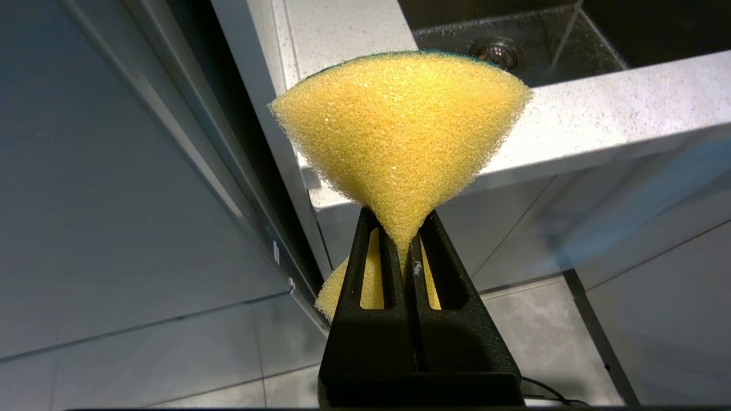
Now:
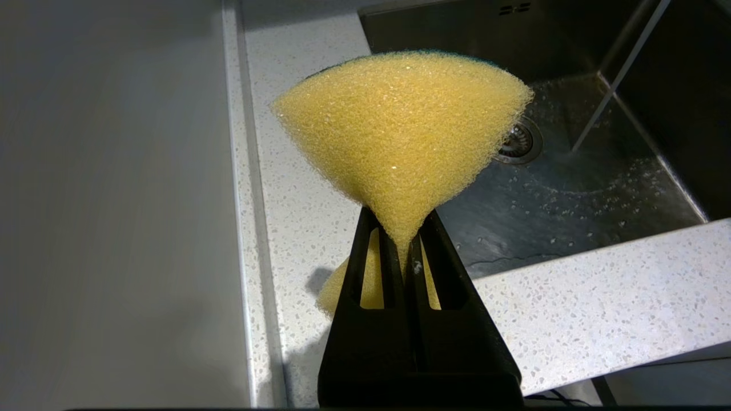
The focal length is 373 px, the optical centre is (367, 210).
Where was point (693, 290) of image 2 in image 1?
[629, 106]
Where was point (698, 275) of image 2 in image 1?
[634, 97]
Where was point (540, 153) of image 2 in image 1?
[524, 68]
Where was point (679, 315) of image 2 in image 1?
[617, 121]
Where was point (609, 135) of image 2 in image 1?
[584, 54]
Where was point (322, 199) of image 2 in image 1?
[342, 52]
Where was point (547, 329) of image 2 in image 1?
[517, 130]
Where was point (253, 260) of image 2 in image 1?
[293, 72]
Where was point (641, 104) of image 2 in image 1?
[612, 25]
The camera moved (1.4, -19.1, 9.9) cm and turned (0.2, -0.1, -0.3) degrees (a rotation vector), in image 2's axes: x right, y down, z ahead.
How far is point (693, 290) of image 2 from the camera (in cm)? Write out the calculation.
In image 1: (629, 106)
Lens distortion: small
Without the rotation = (629, 106) rotated by (-0.2, 0.1, 0.3) degrees = (630, 109)
Disparity in y = 109 - 290 = -181 px
Pixels from centre = 109 - 210 = -101 px
Depth = (focal length · move down - pixels from centre · move ahead) / disparity = (373 · (-19.1) - (-101) · 9.9) / (-181) = (-7124.3 - (-999.9)) / (-181) = -6124.4 / (-181) = 33.8 cm
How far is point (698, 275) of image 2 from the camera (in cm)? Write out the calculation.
In image 1: (634, 97)
Lens distortion: small
Without the rotation = (634, 97) rotated by (-0.2, 0.1, 0.3) degrees = (635, 100)
Disparity in y = 100 - 275 = -175 px
Pixels from centre = 100 - 210 = -110 px
Depth = (focal length · move down - pixels from centre · move ahead) / disparity = (373 · (-19.1) - (-110) · 9.9) / (-175) = (-7124.3 - (-1089)) / (-175) = -6035.3 / (-175) = 34.5 cm
